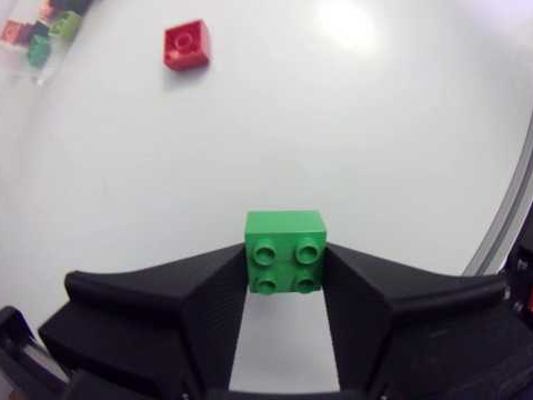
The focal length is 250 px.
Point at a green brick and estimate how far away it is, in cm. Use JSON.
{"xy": [284, 233], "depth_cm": 9.3}
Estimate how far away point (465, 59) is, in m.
0.171
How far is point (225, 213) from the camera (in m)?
0.181
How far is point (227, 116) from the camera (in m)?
0.177
